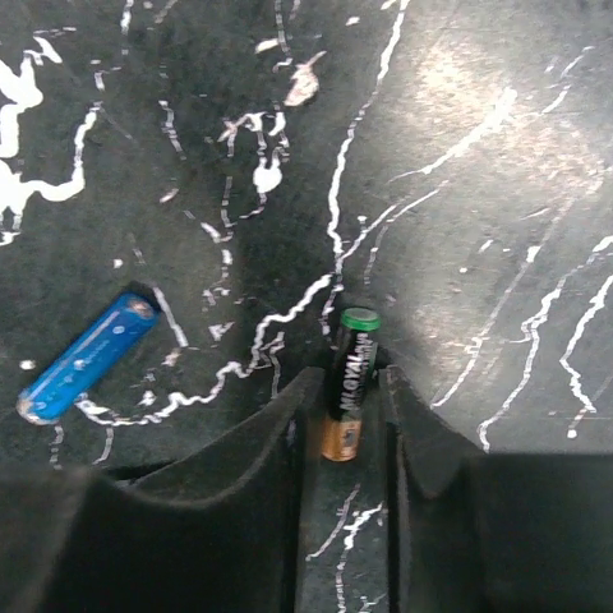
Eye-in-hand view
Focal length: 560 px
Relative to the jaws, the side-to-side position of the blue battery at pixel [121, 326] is 0.054 m left.
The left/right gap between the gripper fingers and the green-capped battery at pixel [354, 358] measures 0.002 m right.
